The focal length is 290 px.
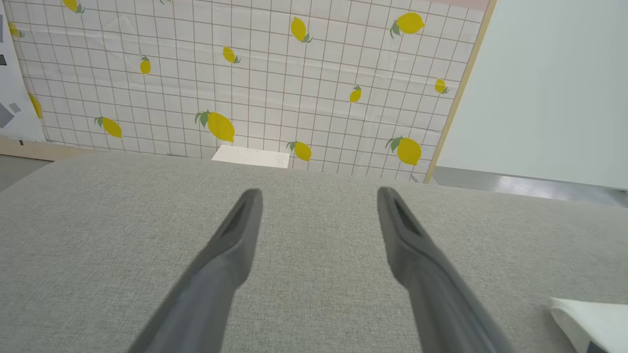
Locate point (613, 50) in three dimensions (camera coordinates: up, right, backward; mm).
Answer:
(393, 937, -890)

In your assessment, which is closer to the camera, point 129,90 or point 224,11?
point 224,11

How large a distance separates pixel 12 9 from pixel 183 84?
45.1 cm

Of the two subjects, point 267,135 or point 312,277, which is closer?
point 312,277

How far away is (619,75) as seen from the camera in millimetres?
929

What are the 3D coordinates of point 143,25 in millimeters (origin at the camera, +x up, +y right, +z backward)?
(377, -423, -710)

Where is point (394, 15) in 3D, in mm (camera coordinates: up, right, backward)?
(386, 191, -705)

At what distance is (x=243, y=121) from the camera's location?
0.840m

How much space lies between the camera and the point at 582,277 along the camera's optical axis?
0.283 meters

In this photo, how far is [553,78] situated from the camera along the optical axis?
936mm

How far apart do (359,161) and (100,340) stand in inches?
31.08

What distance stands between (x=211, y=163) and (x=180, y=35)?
513 mm

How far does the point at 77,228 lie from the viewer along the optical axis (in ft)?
0.845

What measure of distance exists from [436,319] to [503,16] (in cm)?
106.2

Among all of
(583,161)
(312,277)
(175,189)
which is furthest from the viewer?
(583,161)

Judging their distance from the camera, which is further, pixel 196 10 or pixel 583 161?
pixel 583 161

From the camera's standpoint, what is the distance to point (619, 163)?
1090mm

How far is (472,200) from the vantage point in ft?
1.264

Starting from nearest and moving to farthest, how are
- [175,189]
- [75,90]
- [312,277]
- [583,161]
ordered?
[312,277] < [175,189] < [75,90] < [583,161]

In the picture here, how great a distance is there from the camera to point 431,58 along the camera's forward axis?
753 mm

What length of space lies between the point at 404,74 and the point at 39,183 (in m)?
0.764

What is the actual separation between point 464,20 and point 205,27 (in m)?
0.630

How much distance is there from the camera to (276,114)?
2.725ft
